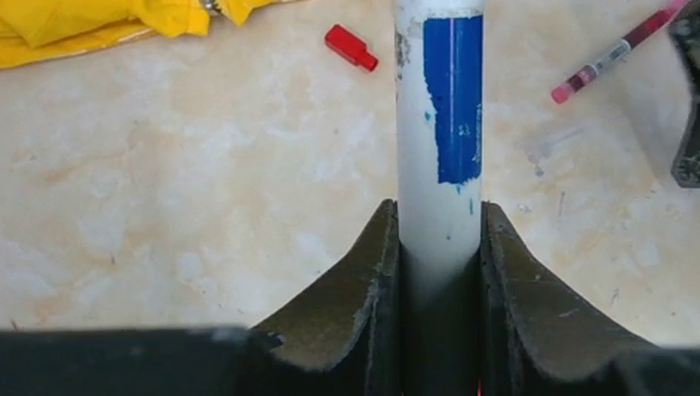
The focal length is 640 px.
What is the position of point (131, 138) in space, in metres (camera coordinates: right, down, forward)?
(-0.123, -0.035, 0.385)

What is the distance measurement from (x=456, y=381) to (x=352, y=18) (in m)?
0.31

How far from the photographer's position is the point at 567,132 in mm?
364

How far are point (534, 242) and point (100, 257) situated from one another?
0.23 m

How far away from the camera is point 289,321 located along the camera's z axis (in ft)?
0.29

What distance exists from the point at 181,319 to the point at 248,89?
13.3cm

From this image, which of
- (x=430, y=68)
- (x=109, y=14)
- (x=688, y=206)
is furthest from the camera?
(x=109, y=14)

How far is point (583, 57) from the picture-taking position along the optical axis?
1.230 feet

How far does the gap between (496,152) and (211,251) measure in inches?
6.59

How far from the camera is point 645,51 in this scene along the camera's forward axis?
37.3 centimetres

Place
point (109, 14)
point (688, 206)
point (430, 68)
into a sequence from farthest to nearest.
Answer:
point (109, 14) > point (688, 206) > point (430, 68)

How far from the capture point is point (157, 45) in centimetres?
39.7

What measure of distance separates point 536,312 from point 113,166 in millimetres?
334

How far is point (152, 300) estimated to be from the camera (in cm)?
36.1

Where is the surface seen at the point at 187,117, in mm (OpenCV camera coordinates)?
(-92, -47, 385)

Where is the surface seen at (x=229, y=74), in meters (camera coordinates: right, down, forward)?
(-0.071, -0.074, 0.389)

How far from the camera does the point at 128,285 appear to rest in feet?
1.20

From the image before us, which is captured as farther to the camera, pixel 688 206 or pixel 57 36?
pixel 57 36

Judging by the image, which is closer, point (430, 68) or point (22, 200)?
point (430, 68)

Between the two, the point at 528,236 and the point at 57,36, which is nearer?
the point at 528,236

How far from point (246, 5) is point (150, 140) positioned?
0.10 metres

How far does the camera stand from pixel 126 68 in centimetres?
39.5

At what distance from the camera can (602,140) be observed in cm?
36.1
